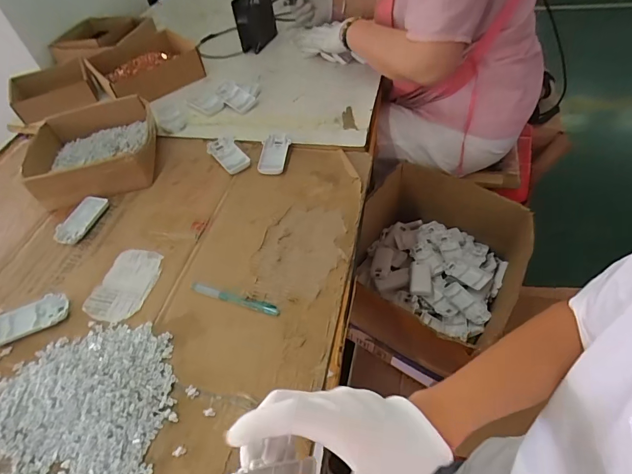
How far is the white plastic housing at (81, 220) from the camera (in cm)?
64.0
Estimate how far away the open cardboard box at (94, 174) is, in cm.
71.6
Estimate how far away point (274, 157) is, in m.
0.694
